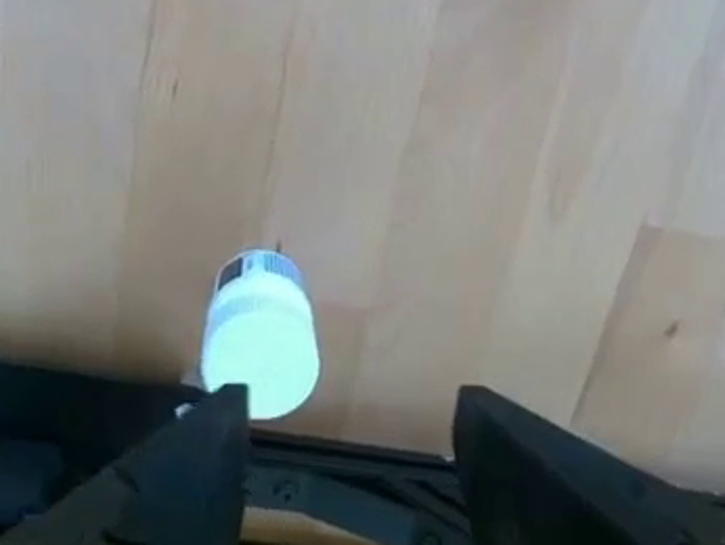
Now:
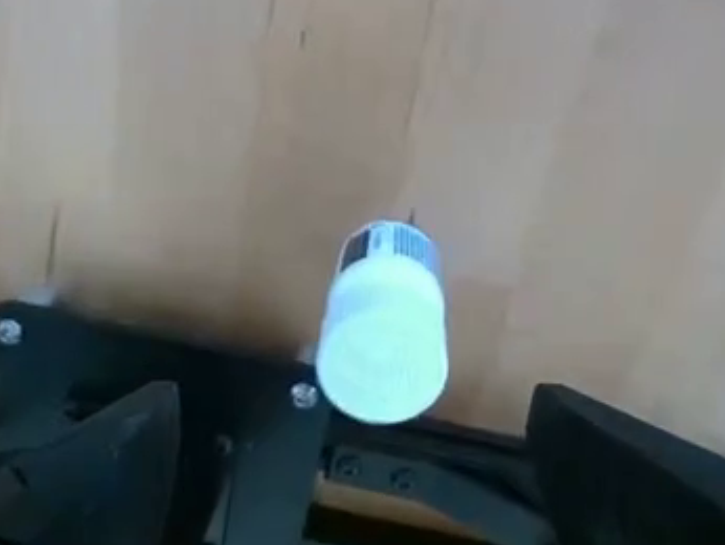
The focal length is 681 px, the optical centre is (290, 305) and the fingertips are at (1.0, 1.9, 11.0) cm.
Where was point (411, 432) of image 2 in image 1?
[290, 448]
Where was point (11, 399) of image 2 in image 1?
out of view
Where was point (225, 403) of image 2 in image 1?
[107, 432]
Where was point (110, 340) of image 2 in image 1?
out of view
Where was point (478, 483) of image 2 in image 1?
[358, 489]
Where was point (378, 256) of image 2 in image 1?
[252, 275]
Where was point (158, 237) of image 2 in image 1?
[37, 274]
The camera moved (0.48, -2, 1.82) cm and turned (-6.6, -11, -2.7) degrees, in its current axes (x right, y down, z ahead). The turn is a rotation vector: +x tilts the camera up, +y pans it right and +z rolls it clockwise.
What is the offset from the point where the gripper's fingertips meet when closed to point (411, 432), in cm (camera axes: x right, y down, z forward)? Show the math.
Match in image 1: (290, 448)
Lens distortion: small
Without the rotation = (290, 448) rotated by (6.6, 11, 2.7) degrees = (416, 372)
Disparity in y = 372 - 432 = -60 px
Pixels from centre = 372 - 305 = 67 px
Depth = (focal length * move down - pixels from centre * move ahead) / disparity = (681 * (-2) - 67 * 1.82) / (-60) = (-1362 - 121.94) / (-60) = -1483.94 / (-60) = 24.7 cm
Right of the camera = (x - centre x) * depth / focal length = (411 - 290) * 24.7 / 681 = 4.4 cm
Down from the camera = (y - centre y) * depth / focal length = (432 - 305) * 24.7 / 681 = 4.6 cm
Offset = (right, down, depth) - fingertips = (4.4, 4.6, 24.7) - (1.0, 1.9, 11.0) = (3.4, 2.7, 13.7) cm
Would the fingertips close on that exact spot? no
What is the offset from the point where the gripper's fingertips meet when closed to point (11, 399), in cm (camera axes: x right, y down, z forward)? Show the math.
Match in image 1: out of view, so can't triangulate
Estimated depth ~ 24.8 cm
Right of the camera = (x - centre x) * depth / focal length = (11 - 290) * 24.8 / 681 = -10.2 cm
Down from the camera = (y - centre y) * depth / focal length = (399 - 305) * 24.8 / 681 = 3.4 cm
Offset = (right, down, depth) - fingertips = (-10.2, 3.4, 24.8) - (1.0, 1.9, 11.0) = (-11.2, 1.5, 13.8) cm
Would the fingertips close on that exact spot? no
